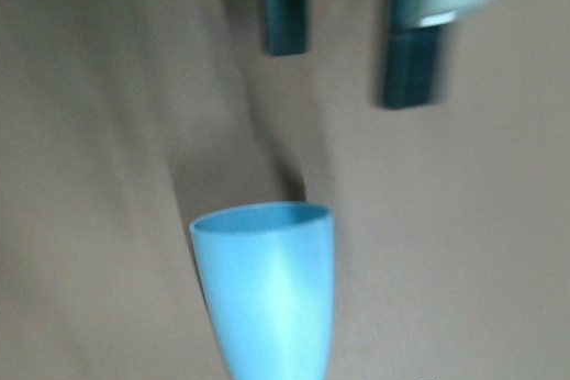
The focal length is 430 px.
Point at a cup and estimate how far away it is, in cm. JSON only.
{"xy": [265, 256], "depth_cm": 21.5}
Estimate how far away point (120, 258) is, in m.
0.261
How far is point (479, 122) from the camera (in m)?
0.284
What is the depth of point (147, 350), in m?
0.272
